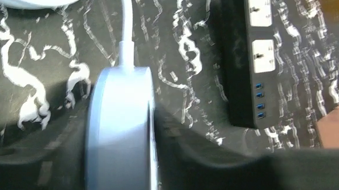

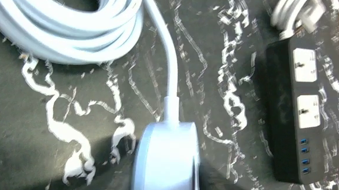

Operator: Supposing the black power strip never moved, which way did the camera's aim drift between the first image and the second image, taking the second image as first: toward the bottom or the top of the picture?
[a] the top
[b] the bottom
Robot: b
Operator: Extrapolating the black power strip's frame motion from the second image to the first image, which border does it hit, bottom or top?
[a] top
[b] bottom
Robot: a
